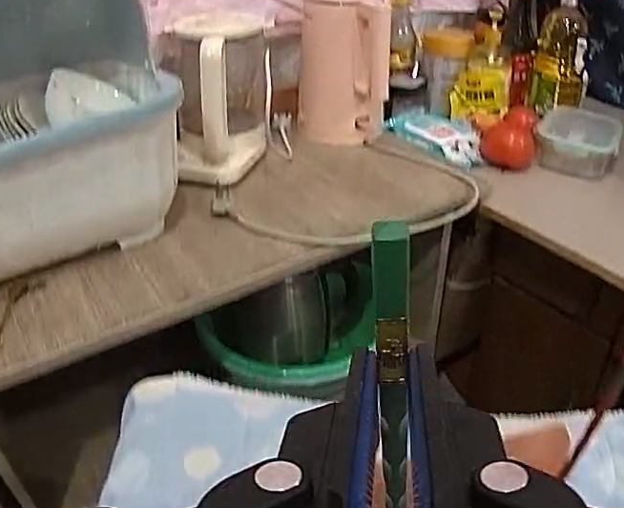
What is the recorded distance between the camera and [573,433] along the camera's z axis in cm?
51.6

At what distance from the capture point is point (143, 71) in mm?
702

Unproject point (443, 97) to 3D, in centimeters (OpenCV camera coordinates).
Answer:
(24.6, -29.5, 106.6)

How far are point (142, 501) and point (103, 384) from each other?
544 millimetres

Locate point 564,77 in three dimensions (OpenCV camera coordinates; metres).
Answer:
(0.494, -0.346, 1.046)

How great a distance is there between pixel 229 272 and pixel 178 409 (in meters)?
0.179

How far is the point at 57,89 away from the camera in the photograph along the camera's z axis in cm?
67.8

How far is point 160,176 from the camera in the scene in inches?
26.25

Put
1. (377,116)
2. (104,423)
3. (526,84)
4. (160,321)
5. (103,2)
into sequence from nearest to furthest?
1. (160,321)
2. (103,2)
3. (104,423)
4. (377,116)
5. (526,84)

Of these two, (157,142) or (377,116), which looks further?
(377,116)

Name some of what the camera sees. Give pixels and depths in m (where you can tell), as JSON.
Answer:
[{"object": "pink kettle", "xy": [339, 77], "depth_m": 0.902}, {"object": "green chopstick", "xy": [391, 278]}, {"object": "pink utensil basket", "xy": [534, 435], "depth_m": 0.360}, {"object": "grey-blue dish rack", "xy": [10, 163], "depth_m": 0.532}, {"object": "tomato", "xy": [510, 144], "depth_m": 0.932}]

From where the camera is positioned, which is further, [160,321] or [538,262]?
[538,262]

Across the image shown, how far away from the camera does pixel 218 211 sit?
0.762 m

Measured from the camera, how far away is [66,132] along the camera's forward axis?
552 millimetres

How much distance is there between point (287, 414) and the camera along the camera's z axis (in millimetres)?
542

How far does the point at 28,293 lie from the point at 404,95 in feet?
2.502

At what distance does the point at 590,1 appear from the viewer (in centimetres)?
117.6

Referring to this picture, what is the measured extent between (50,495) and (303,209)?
0.576 meters
